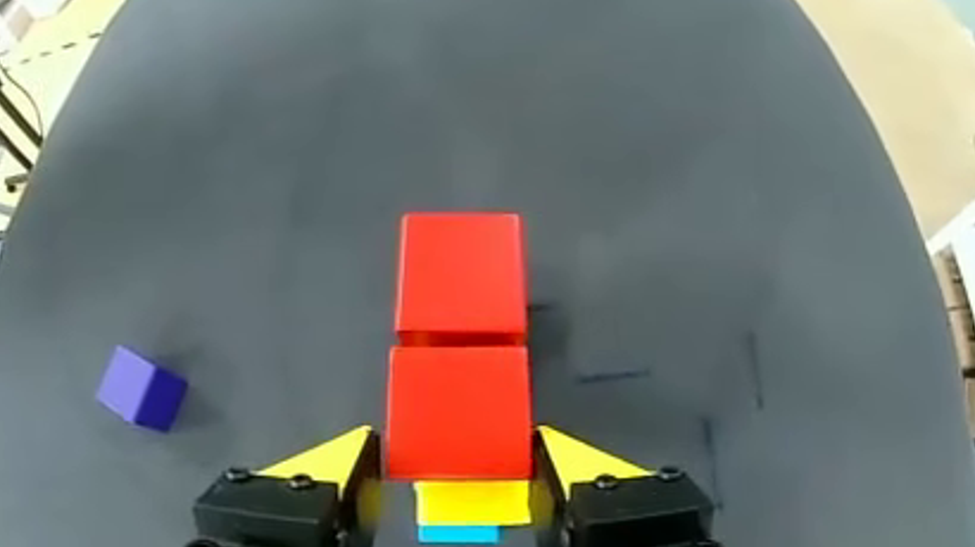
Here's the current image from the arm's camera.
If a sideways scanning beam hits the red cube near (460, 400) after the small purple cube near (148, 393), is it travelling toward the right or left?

Right.

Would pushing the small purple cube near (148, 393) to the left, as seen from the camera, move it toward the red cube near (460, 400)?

No.

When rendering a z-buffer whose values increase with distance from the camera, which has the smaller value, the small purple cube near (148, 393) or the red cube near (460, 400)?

The red cube.

